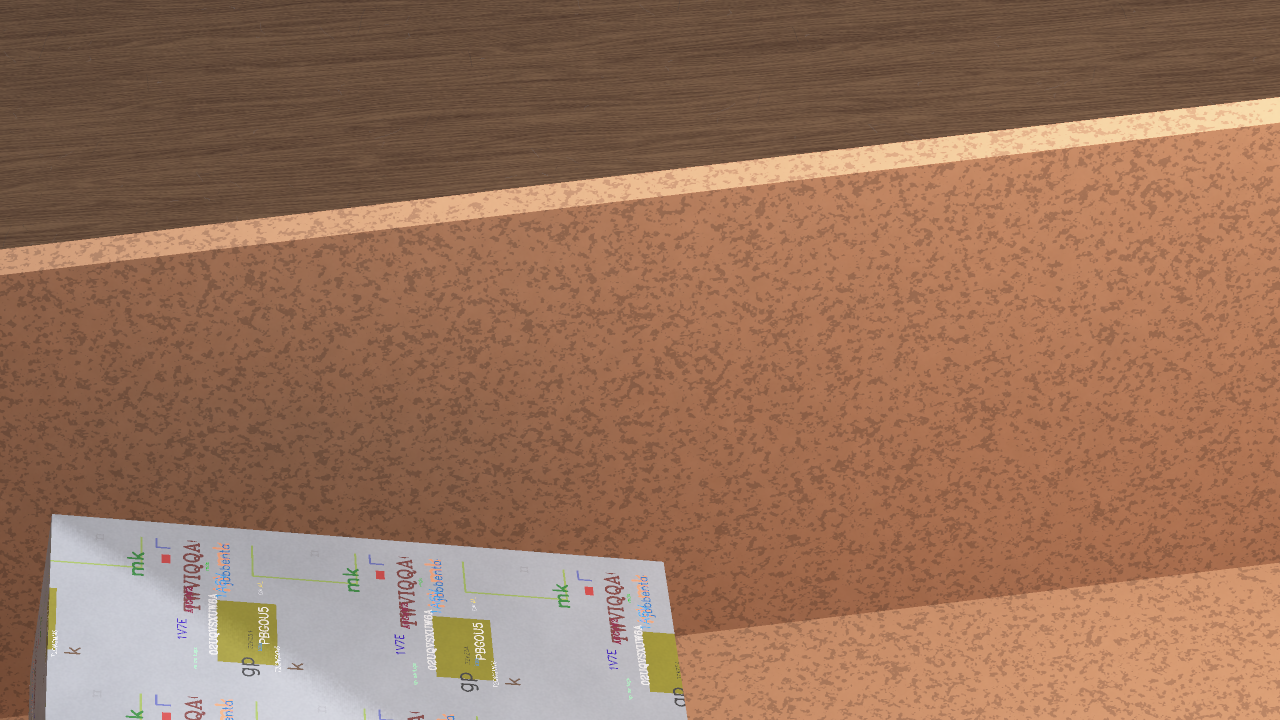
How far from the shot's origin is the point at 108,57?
2971 millimetres

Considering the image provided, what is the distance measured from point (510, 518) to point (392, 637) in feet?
0.401

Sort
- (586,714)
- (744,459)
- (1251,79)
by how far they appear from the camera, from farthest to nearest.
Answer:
(1251,79) > (744,459) > (586,714)

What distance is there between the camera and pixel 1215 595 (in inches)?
42.25

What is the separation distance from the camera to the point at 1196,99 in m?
2.805

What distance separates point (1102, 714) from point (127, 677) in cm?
30.2

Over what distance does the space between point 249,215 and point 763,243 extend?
1.835 m

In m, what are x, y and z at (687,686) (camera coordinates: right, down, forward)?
(0.014, 0.098, 1.061)

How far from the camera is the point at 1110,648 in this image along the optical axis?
41.71 inches

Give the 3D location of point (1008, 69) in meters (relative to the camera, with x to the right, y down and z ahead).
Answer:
(0.297, -0.234, 2.856)

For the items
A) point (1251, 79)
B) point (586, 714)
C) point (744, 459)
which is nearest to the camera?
point (586, 714)

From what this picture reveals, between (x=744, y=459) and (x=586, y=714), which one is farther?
(x=744, y=459)

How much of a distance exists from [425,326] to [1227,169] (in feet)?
0.746

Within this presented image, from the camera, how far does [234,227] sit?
0.976 m

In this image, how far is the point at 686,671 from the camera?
1.066 m

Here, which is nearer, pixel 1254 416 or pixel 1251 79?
pixel 1254 416

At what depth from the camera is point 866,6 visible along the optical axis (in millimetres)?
2941

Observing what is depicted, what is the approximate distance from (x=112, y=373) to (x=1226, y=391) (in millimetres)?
322

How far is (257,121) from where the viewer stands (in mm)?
2883

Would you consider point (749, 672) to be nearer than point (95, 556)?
No

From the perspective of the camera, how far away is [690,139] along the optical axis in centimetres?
281.7

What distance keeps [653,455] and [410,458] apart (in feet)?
0.232

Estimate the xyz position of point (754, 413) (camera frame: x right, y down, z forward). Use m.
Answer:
(0.033, 0.015, 1.024)
